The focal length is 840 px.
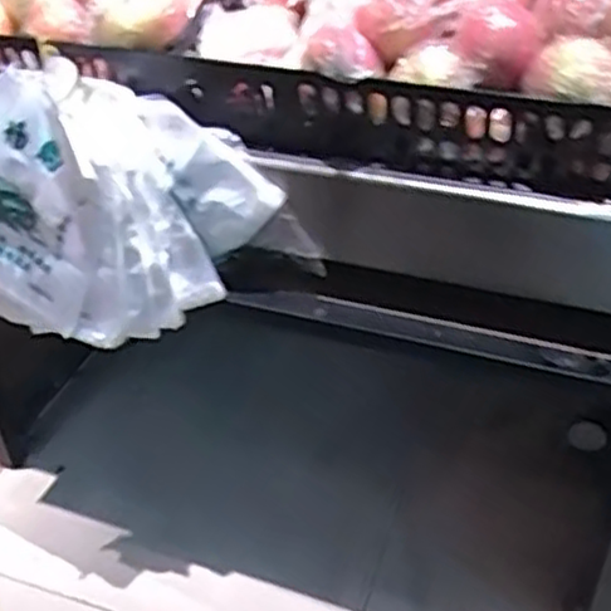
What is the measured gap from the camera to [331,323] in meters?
1.043

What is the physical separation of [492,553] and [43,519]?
33.08 inches

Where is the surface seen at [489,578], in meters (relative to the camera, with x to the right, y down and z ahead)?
(0.322, 0.478, 1.467)

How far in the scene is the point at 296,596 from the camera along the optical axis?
143.5 centimetres

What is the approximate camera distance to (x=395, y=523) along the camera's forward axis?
1.598 m

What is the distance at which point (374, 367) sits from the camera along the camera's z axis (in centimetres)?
169.6

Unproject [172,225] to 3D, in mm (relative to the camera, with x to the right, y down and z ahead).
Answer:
(-164, -99, 1027)

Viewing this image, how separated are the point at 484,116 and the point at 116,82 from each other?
44.0 centimetres

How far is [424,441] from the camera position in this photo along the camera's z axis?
1.632m

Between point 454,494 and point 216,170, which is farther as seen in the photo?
point 454,494

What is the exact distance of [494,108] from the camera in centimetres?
86.1

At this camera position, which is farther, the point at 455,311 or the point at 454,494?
the point at 454,494

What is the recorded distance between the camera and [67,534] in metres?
1.573

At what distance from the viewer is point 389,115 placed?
922mm

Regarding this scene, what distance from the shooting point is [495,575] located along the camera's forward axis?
57.76 inches

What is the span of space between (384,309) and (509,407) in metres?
0.876

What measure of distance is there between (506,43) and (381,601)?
1.043 metres

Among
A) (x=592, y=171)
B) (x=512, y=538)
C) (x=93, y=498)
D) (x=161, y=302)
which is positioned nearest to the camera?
(x=592, y=171)

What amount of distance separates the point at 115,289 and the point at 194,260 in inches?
4.33

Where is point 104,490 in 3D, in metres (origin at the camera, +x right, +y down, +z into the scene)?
(-0.411, 0.380, 1.700)

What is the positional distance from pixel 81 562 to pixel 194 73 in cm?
97.0

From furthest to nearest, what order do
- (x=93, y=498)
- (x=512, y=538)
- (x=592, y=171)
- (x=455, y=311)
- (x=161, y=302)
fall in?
(x=93, y=498) → (x=512, y=538) → (x=161, y=302) → (x=455, y=311) → (x=592, y=171)

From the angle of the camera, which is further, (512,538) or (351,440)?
(351,440)
